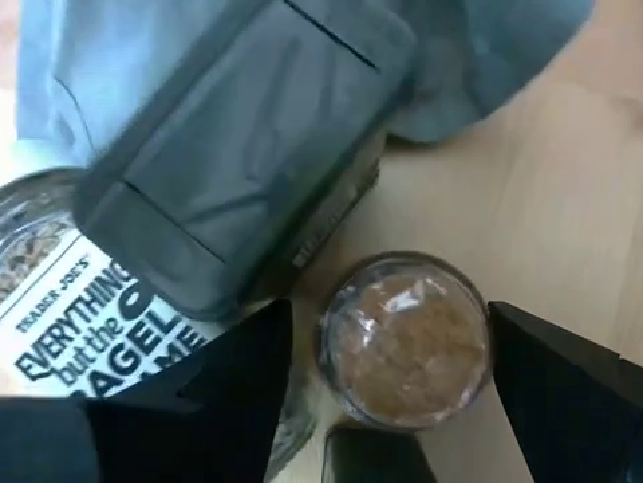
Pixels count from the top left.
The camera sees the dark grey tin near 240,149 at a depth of 65 mm.
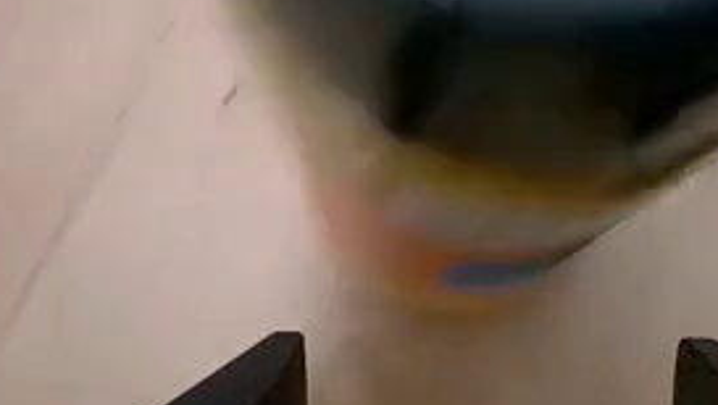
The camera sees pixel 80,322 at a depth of 147 mm.
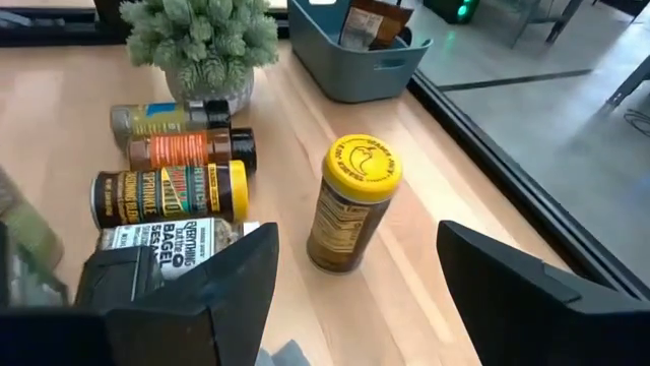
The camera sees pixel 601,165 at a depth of 1886 mm.
